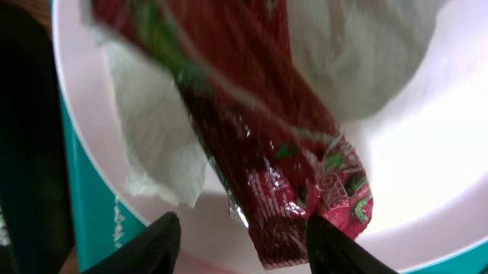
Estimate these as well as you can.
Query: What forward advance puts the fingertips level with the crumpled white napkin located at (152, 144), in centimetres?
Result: 2.3
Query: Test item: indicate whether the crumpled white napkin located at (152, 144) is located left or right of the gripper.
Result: left
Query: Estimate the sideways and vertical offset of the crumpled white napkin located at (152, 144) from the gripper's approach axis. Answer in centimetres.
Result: left by 3.9 / up by 2.3
